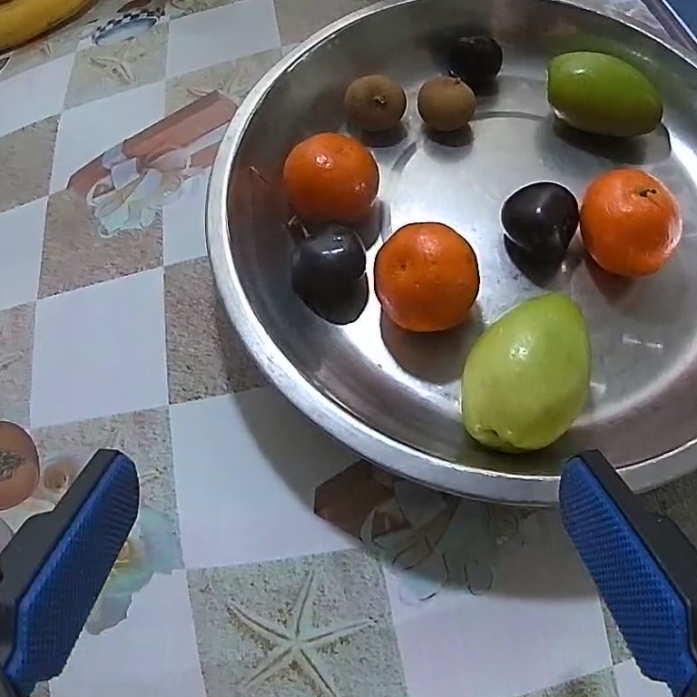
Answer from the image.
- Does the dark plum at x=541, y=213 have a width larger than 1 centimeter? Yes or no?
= Yes
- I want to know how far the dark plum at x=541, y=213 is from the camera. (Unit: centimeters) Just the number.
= 18.6
